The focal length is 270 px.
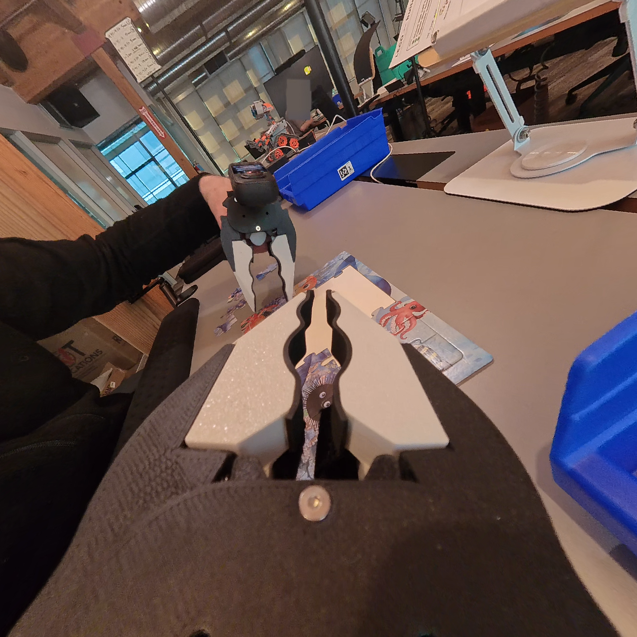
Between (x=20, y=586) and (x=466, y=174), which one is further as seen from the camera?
(x=466, y=174)

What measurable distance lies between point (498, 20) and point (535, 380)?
1.081 feet

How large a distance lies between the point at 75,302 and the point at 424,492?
21.32 inches

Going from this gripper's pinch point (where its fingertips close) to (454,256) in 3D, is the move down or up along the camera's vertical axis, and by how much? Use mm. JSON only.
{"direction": "up", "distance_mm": 56}

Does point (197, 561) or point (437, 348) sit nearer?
point (197, 561)

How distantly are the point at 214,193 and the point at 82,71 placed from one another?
666.1cm

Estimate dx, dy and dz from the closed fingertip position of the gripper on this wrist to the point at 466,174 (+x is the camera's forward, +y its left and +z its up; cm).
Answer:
(26.6, -23.1, 21.1)

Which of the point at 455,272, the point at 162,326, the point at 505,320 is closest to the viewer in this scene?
the point at 505,320

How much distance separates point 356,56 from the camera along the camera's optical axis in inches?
104.49

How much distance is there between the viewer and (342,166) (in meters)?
0.68

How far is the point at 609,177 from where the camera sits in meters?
0.27

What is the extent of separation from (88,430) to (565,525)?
1.452 ft

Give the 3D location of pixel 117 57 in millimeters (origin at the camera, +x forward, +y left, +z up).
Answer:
(4238, 3191, 4132)

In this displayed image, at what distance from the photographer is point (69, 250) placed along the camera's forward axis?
16.28 inches

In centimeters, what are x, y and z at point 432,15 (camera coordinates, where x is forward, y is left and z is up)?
(34.7, -14.8, 39.3)

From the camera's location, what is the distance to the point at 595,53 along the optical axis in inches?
94.20

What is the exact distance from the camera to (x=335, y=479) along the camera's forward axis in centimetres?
19.9

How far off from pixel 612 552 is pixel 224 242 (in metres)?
0.39

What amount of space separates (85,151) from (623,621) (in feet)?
23.07

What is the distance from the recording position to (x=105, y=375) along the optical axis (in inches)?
94.22

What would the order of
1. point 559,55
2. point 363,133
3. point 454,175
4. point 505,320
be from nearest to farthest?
point 505,320, point 454,175, point 363,133, point 559,55

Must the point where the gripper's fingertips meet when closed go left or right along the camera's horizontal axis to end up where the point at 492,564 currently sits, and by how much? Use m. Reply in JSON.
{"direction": "right", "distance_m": 0.027}

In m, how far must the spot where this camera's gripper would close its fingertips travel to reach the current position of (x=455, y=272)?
0.20

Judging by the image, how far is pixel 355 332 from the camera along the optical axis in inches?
3.95

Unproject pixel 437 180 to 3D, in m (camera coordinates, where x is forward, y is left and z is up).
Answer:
(0.463, -0.206, 0.239)

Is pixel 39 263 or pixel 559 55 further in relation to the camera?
pixel 559 55

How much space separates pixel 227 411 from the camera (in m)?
0.07
